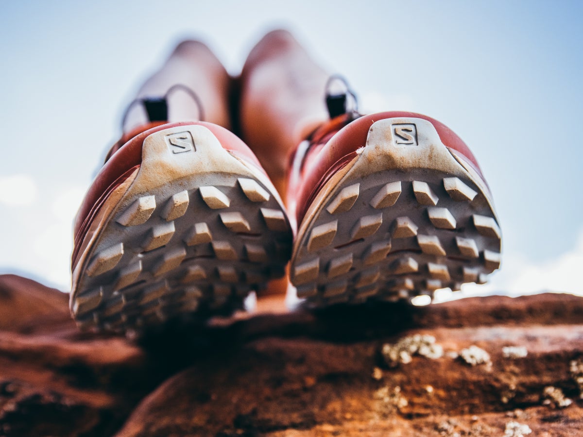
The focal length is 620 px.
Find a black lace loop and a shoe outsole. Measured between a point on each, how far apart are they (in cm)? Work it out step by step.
Black lace loop: at (162, 105), depth ≈ 38.9 cm
Shoe outsole: at (181, 238), depth ≈ 31.8 cm
Difference in the image plane ≈ 8.5 cm
Depth difference = 38.9 - 31.8 = 7.1 cm
Straight-line distance = sqrt(difference in the image plane^2 + depth difference^2) = sqrt(8.5^2 + 7.1^2) = 11.1 cm
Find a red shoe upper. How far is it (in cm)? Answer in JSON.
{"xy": [344, 149], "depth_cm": 31.0}
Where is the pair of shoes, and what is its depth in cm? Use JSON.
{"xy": [245, 229], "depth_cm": 32.2}
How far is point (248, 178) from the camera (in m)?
0.309
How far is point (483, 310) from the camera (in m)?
0.456
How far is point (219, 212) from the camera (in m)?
0.312
